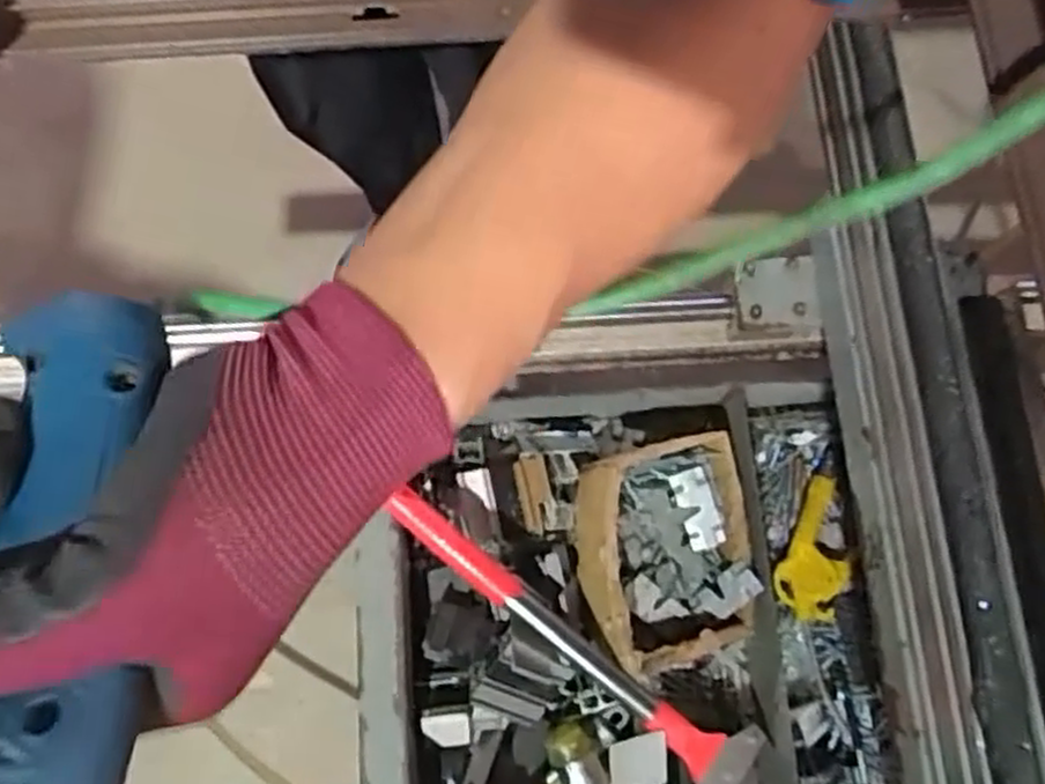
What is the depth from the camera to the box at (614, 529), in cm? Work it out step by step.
Edge pixels: (663, 441), (663, 671)
Real size across the view ~ 19.6 cm
Apparent size = 671 - 441 = 230 px
Focal length ~ 870 px
Distance = focal length * real size / apparent size = 870 * 19.6 / 230 = 74.1 cm
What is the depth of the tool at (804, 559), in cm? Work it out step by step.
Edge pixels: (835, 479), (785, 606)
Real size across the view ~ 12.4 cm
Apparent size = sqrt((835 - 785)**2 + (606 - 479)**2) = 136 px
Distance = focal length * real size / apparent size = 870 * 12.4 / 136 = 79.3 cm
